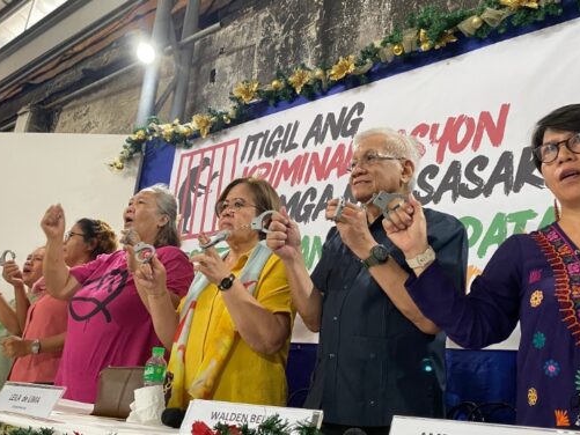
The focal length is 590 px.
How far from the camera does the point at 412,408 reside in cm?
128

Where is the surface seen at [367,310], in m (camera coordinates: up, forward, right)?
(-0.22, 1.38, 0.18)

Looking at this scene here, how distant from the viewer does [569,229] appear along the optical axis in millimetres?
1149

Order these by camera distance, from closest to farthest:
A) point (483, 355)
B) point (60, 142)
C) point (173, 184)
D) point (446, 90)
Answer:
point (483, 355) < point (446, 90) < point (173, 184) < point (60, 142)

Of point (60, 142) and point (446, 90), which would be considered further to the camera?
point (60, 142)

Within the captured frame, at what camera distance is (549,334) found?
3.42 feet

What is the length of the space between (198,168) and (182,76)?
1.57m

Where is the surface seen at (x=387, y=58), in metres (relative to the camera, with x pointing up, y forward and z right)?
(0.62, 2.28, 0.38)

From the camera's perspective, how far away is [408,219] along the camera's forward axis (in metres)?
1.15

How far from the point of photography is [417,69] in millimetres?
2215

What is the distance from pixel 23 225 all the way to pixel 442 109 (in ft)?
9.33

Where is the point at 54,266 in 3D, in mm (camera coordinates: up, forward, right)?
(-183, 2200, -875)

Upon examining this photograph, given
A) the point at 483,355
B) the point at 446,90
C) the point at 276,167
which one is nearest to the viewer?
the point at 483,355

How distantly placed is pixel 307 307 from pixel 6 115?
6.59 metres

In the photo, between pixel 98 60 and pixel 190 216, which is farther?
pixel 98 60

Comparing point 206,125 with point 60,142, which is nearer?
point 206,125

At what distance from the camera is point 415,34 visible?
2161 millimetres

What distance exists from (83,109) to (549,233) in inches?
211

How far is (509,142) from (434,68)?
0.46 metres

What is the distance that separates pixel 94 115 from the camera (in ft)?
18.4

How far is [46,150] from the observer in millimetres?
3904

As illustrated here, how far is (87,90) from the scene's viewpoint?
5.76 metres

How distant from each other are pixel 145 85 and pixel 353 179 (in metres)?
3.09
